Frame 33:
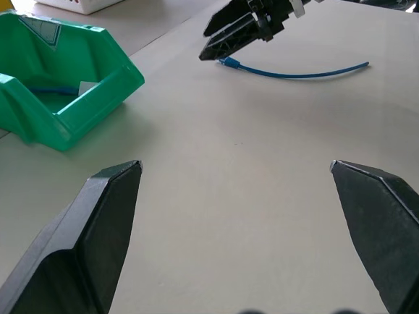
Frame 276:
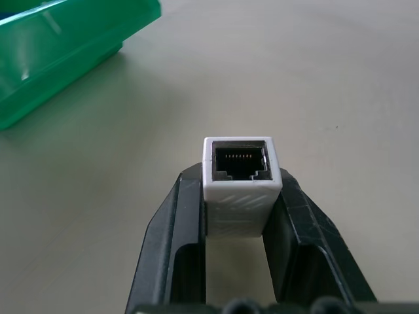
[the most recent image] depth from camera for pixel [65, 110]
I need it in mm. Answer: Approx. 136 mm
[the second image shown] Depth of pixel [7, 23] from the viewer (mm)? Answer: Approx. 97 mm
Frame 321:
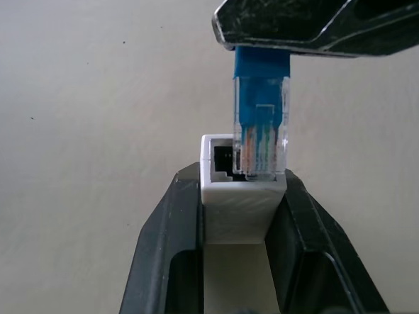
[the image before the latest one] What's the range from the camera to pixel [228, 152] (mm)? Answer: Approx. 76 mm
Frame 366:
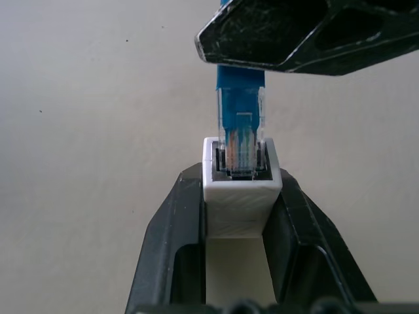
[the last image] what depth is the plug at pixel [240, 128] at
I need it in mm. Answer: Approx. 65 mm
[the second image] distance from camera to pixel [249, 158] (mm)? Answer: Approx. 78 mm
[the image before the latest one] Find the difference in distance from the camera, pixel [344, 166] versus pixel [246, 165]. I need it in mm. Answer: Approx. 46 mm
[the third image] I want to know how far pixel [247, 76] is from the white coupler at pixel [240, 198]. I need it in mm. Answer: Approx. 30 mm
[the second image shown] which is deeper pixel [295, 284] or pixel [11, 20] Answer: Pixel [11, 20]
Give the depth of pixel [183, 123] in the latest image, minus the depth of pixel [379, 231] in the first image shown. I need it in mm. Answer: 38 mm
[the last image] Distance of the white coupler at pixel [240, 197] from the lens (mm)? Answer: Approx. 70 mm
